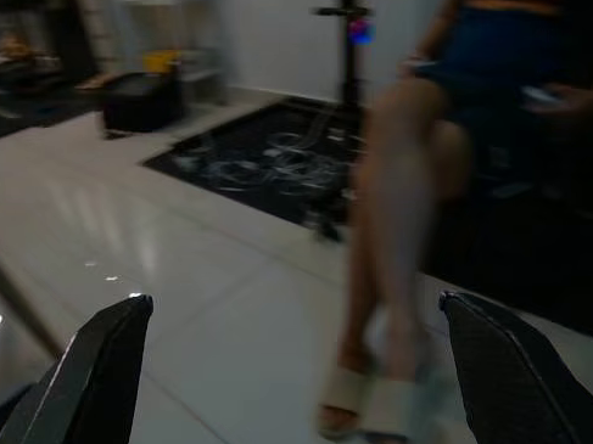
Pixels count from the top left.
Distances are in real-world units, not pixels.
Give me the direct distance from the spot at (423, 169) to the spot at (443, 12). 64cm
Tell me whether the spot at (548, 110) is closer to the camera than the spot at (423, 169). no
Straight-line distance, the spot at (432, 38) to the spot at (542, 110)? 39cm
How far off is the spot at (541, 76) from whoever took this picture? 106cm
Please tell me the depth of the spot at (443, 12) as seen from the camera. 132cm
